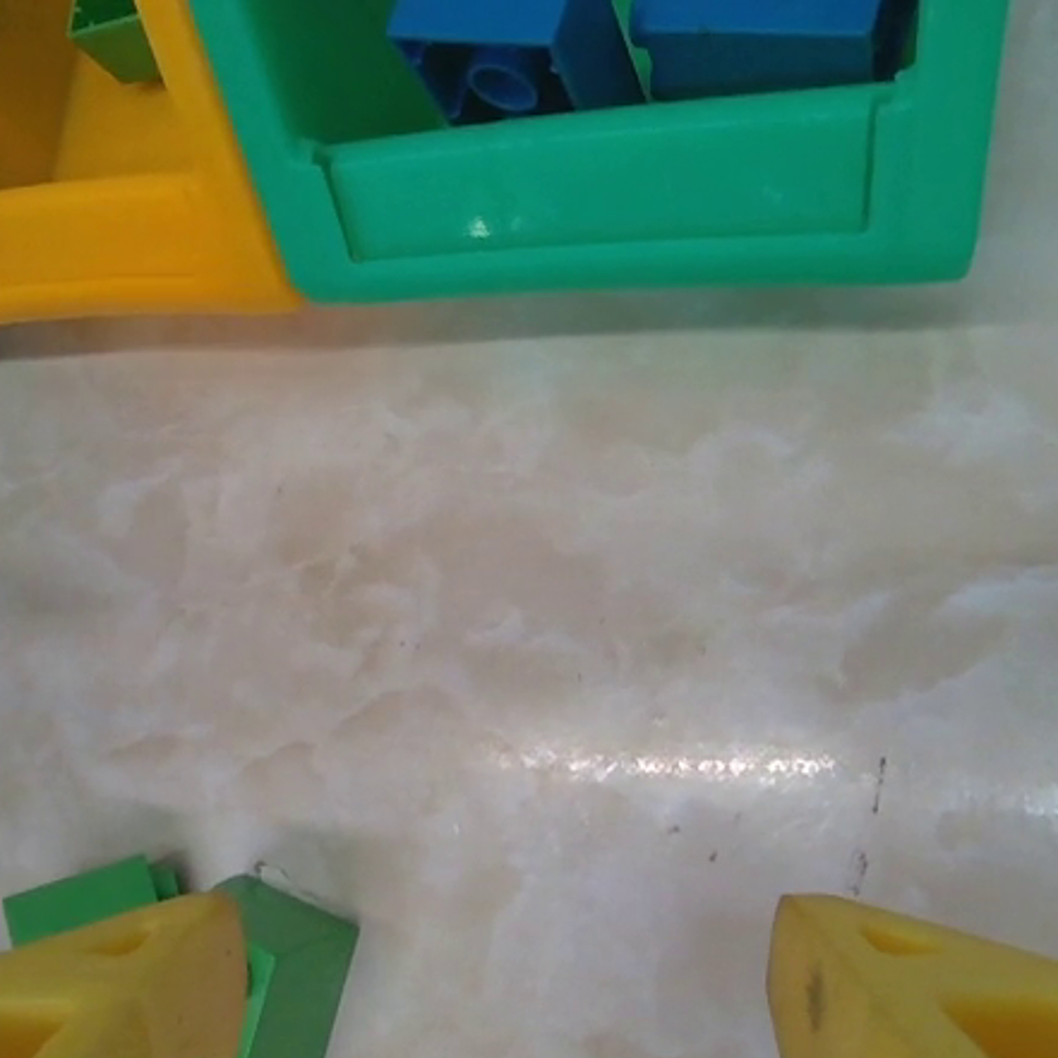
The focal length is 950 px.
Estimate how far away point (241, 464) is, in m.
0.225
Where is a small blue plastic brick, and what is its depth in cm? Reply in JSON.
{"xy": [493, 58], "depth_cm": 16.0}
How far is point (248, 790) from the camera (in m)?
0.210
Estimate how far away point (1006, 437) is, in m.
0.160
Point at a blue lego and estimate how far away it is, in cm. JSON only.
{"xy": [711, 46], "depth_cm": 15.8}
